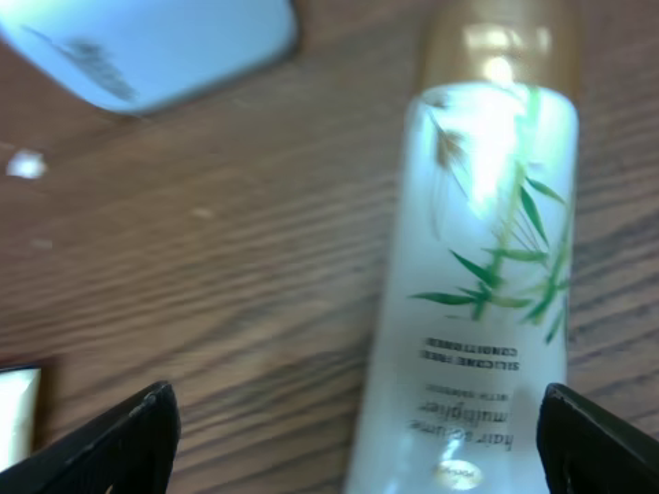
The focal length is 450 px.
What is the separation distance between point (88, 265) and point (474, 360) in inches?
6.39

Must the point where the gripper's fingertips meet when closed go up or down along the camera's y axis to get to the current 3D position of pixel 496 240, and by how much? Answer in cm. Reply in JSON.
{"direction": "up", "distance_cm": 3.6}

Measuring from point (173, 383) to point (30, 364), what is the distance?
6.7 cm

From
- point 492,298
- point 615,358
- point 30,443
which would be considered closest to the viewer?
point 492,298

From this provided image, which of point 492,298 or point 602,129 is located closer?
point 492,298

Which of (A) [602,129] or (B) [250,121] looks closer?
(A) [602,129]

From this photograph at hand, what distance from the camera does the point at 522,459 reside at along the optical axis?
0.107m

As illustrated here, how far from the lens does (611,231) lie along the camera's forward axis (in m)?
0.146

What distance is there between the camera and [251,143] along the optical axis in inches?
7.20

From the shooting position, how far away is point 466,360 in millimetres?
110

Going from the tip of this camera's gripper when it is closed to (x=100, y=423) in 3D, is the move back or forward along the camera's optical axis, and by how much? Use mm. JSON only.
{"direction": "back", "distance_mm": 19}

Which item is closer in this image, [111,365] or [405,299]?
[405,299]

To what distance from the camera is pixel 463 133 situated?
0.115m

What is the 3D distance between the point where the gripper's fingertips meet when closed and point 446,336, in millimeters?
32

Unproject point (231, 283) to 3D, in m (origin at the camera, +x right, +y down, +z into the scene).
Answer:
(-0.038, 0.014, 0.176)

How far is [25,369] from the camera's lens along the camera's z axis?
0.181 m

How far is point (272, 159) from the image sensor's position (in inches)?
7.07

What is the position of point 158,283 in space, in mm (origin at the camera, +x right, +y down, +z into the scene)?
(-69, 15, 184)

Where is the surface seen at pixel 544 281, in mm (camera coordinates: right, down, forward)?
(54, 9, 108)

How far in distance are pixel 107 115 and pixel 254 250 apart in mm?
94

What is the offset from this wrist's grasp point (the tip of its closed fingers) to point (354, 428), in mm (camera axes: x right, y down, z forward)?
(4, 30, 62)

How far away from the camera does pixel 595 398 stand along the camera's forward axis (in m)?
0.140

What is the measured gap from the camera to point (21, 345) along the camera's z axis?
195 millimetres

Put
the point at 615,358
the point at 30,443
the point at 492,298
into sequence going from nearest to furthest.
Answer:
the point at 492,298 → the point at 615,358 → the point at 30,443

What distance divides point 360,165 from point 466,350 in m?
0.086

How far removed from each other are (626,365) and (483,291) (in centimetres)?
7.1

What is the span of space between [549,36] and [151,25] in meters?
0.125
